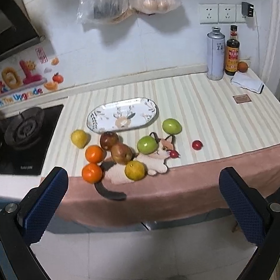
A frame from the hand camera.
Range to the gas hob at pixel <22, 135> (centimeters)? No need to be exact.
Depth: 73 cm.
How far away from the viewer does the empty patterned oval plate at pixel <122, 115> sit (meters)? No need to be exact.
It's roughly 0.73 m from the lens.
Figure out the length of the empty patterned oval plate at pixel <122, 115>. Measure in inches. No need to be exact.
Roughly 12 in.
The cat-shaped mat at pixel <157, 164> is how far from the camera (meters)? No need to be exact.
0.55 m or so.
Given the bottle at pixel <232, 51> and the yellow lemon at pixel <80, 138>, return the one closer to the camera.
The yellow lemon is in front.
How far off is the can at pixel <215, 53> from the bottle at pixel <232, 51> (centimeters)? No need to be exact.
My estimate is 10 cm.
